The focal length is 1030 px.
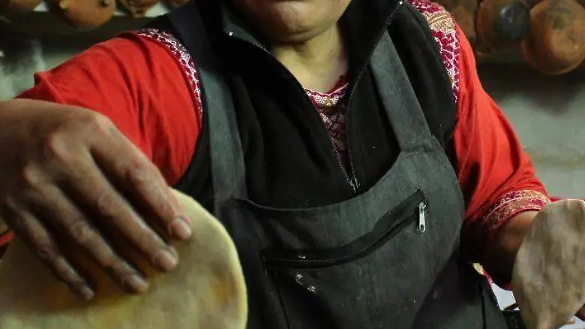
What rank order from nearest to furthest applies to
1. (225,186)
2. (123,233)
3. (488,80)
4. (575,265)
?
1. (123,233)
2. (575,265)
3. (225,186)
4. (488,80)

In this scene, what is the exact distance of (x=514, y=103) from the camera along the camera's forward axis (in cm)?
594

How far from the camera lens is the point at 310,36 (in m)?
1.74

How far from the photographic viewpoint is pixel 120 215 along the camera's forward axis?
3.36ft

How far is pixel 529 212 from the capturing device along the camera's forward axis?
1.73 metres

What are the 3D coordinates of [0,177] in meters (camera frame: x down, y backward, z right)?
(0.01, -1.11, -0.29)

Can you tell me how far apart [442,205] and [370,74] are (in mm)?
261

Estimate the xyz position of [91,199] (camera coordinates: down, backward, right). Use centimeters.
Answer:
(3, -102, -19)

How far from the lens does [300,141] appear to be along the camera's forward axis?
1.68m

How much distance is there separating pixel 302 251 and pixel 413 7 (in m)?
0.58

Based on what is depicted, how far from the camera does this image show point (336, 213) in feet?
5.20

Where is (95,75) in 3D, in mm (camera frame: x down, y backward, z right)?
(-132, -1570, -286)

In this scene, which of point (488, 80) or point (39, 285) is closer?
point (39, 285)

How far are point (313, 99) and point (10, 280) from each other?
0.70 metres

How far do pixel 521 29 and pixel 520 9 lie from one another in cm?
11

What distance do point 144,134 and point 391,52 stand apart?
1.58ft

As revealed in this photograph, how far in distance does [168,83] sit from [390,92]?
38 cm

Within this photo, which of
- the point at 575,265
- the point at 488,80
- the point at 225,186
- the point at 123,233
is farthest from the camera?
the point at 488,80

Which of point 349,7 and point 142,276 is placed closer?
point 142,276

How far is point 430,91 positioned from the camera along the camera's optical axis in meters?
1.81

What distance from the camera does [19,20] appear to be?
518 cm

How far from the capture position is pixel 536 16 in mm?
5268

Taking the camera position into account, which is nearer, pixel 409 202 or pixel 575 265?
pixel 575 265
